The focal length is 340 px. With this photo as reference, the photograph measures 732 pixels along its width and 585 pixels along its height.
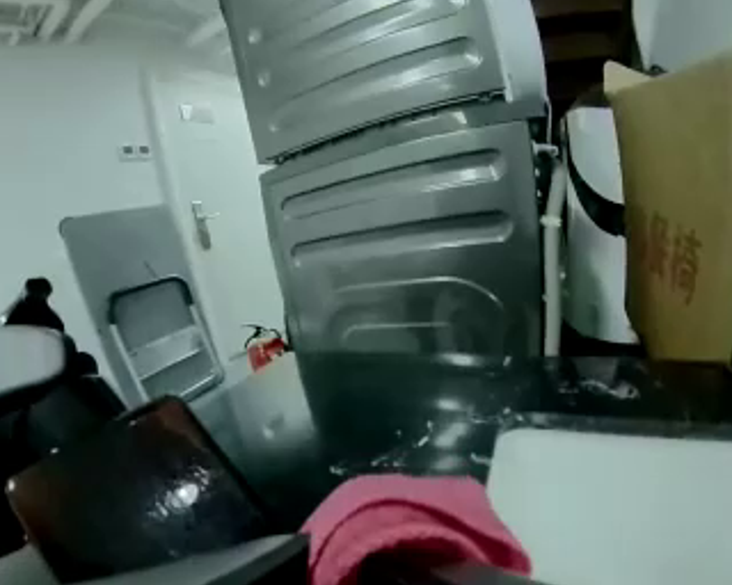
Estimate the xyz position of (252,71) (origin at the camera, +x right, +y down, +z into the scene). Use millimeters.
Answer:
(-211, -445, 637)

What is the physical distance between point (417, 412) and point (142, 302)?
1770 millimetres

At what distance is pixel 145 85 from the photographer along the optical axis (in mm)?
1881

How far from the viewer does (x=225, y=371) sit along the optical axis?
2.10 meters

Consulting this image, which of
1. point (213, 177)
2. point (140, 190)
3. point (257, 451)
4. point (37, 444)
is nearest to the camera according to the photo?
point (37, 444)

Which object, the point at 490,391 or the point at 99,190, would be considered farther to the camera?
the point at 99,190

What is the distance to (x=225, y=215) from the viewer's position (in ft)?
7.83

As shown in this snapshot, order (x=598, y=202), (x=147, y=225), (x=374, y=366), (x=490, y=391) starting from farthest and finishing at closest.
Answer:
(x=147, y=225) > (x=598, y=202) > (x=374, y=366) > (x=490, y=391)

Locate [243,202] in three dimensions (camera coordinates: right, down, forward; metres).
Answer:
(-0.901, -0.701, 2.544)

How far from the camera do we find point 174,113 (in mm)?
2070

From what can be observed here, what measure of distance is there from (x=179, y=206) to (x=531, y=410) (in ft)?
7.68

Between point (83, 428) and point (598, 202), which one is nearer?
point (83, 428)

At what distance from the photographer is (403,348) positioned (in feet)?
2.11

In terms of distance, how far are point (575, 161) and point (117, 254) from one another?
1958 mm

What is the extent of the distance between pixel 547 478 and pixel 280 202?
0.65 m

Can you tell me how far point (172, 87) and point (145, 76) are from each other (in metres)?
0.21

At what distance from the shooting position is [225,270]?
91.99 inches

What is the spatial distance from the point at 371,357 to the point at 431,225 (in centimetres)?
28.2

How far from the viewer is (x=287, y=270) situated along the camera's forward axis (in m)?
0.72

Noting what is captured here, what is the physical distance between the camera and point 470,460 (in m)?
0.19

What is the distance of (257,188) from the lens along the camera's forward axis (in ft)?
8.78

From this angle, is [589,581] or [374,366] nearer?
[589,581]

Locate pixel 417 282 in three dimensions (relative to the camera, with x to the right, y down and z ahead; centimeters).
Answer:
(8.9, -1.9, 60.7)
